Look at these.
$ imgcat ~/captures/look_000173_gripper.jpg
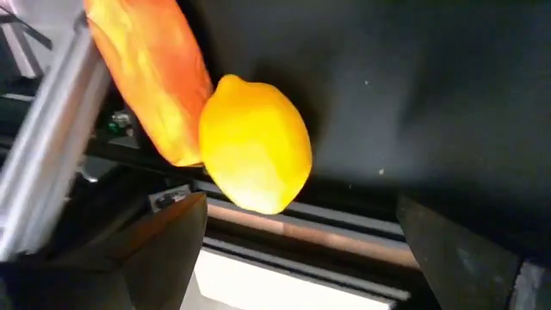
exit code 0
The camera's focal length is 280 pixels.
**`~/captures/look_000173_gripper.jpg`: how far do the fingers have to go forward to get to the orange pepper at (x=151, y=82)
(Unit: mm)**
37

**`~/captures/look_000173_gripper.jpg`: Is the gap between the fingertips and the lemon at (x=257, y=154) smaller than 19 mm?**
no

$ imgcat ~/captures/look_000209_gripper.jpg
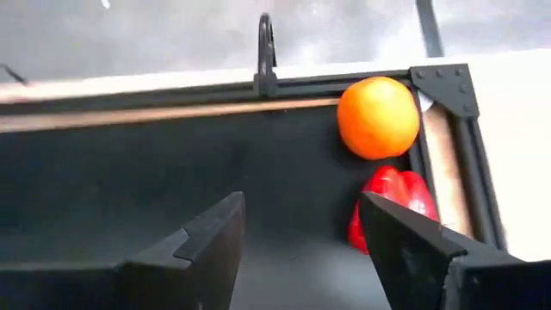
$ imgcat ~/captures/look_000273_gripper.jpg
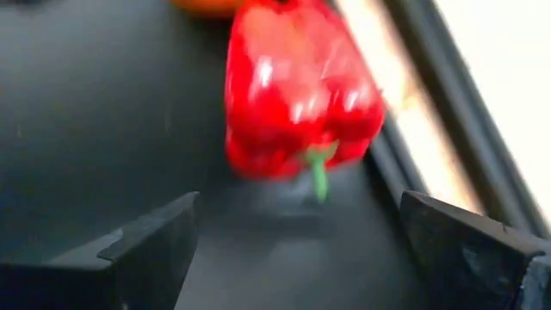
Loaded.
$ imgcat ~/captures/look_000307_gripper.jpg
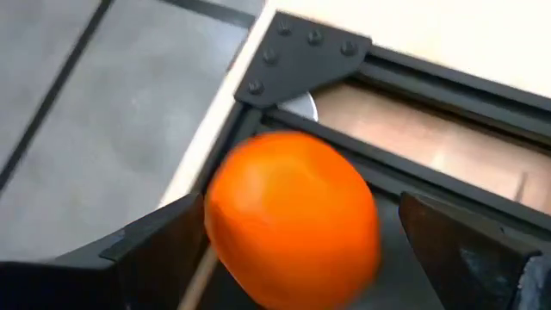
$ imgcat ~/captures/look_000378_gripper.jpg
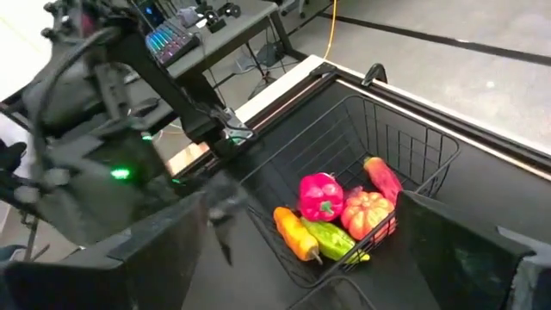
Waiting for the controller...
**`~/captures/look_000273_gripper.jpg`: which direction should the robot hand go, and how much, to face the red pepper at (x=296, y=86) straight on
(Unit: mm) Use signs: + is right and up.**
-5, 43

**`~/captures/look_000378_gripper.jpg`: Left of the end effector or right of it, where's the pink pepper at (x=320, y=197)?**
right

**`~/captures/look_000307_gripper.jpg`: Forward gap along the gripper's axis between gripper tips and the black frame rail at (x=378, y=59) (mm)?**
76

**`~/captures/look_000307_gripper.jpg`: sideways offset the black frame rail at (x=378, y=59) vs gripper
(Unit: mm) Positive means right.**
46

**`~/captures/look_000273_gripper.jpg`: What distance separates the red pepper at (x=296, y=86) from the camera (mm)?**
103

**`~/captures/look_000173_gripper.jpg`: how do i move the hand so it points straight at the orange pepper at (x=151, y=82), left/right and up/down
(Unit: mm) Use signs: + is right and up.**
-70, 42

